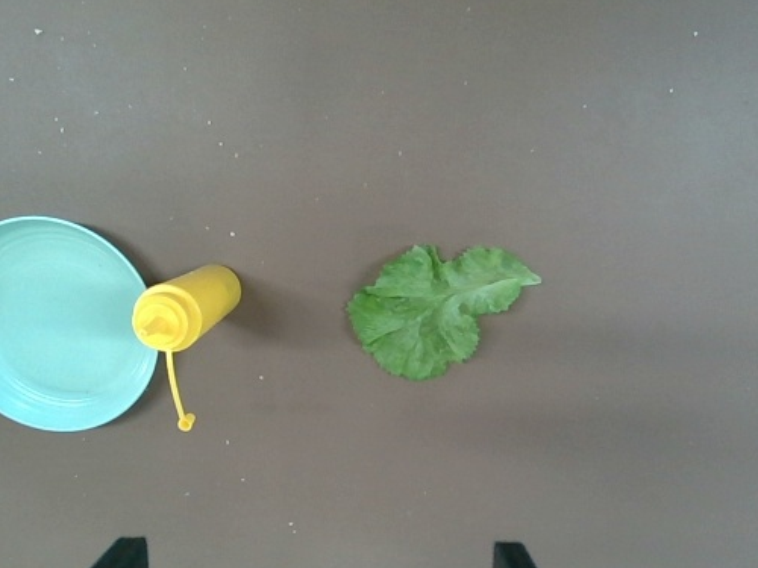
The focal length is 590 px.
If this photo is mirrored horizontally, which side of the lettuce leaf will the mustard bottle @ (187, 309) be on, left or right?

right

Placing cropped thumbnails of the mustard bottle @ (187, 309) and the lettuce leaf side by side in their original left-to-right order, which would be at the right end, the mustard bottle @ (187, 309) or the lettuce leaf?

the lettuce leaf

